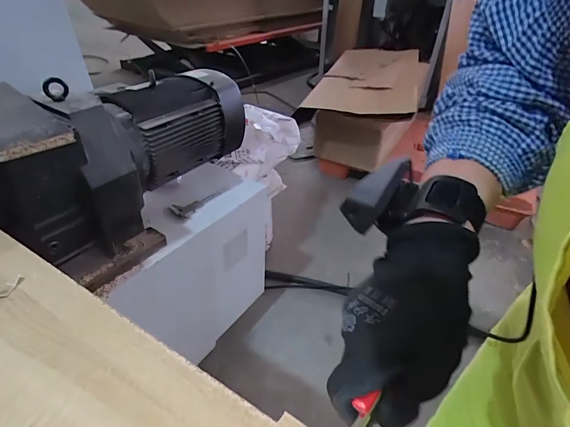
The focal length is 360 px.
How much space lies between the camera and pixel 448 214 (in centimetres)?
24.4

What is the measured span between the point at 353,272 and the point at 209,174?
797mm

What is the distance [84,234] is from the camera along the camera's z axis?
0.651 metres

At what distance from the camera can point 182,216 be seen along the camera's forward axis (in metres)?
0.857

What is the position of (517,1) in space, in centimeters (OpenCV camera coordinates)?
(16.6, -15.1, 25.8)

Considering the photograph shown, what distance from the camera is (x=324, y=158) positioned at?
2.030m

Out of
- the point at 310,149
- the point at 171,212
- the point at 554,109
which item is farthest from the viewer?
the point at 310,149

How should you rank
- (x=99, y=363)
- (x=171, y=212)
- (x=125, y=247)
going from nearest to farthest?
(x=99, y=363) → (x=125, y=247) → (x=171, y=212)

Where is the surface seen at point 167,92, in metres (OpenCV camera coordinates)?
(-0.253, -0.261, 0.780)

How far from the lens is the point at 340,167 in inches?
81.88

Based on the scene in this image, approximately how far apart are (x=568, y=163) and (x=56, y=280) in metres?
0.446

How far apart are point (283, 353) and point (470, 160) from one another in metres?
1.067

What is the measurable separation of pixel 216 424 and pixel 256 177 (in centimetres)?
109.5

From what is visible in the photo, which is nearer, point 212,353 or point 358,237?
point 212,353

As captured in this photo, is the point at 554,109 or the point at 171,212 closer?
the point at 554,109

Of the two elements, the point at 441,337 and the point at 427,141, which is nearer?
the point at 441,337

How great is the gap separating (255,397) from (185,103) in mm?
853

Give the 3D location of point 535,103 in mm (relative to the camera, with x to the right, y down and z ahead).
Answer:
(179, -79, 260)

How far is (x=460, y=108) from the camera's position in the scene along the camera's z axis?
0.926 ft

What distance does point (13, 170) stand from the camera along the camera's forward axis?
1.739 feet

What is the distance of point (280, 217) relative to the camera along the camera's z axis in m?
2.143

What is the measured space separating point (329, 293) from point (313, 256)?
211mm

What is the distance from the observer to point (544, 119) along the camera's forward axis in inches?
10.48
